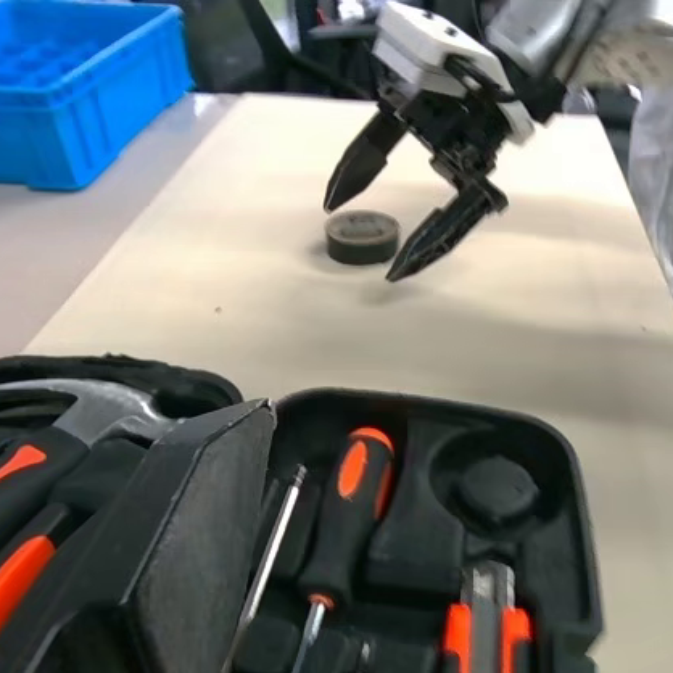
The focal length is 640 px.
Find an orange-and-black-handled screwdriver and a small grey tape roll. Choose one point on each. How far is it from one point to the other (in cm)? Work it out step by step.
Orange-and-black-handled screwdriver: pixel (356, 495), depth ≈ 25.1 cm
Small grey tape roll: pixel (359, 237), depth ≈ 44.3 cm
Offset in the image plane ≈ 15.0 cm
Depth offset = 44.3 - 25.1 = 19.2 cm
Straight-line distance = √(offset in the image plane² + depth offset²) = √(15.0² + 19.2²) = 24.4 cm
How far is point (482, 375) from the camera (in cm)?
35.3
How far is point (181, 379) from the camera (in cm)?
29.6
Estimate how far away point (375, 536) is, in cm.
24.0
